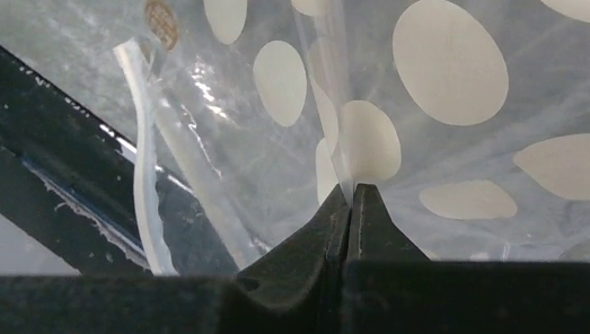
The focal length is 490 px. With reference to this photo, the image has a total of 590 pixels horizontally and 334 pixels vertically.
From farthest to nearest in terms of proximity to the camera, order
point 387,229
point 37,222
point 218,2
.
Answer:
point 37,222 > point 218,2 > point 387,229

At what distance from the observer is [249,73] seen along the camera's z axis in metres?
0.264

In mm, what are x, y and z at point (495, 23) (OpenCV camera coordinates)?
(88, -63, 200)

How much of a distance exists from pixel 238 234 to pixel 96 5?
153 mm

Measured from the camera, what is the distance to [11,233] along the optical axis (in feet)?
1.289

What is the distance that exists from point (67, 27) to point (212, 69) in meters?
0.097

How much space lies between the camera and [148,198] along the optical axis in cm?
32.4

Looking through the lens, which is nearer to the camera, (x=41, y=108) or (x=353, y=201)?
(x=353, y=201)

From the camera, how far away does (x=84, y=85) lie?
31.4 cm

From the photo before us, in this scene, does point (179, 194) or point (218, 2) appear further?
point (179, 194)

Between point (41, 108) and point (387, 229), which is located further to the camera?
point (41, 108)

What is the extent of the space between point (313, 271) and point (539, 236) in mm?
185

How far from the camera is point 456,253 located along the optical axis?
24.8 centimetres

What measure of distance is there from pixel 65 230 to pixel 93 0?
16.1 cm

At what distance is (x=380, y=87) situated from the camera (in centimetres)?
23.4

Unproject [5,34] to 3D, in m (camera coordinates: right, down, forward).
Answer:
(-0.176, -0.083, 0.327)

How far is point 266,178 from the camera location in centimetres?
28.3

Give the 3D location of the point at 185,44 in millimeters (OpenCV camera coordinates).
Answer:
(-58, -67, 274)

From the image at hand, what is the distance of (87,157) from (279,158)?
0.136 m

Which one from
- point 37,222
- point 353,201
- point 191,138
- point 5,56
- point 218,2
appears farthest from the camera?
point 37,222

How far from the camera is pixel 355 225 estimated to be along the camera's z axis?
0.105 metres

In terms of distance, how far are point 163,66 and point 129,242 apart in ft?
0.406

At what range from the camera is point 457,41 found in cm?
21.0
